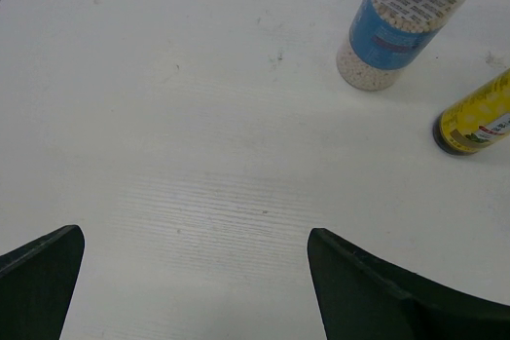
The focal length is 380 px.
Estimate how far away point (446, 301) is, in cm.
7.5
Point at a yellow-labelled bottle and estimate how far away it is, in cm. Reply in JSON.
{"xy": [491, 114], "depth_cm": 25.8}
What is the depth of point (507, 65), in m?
0.336
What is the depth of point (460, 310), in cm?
6.7
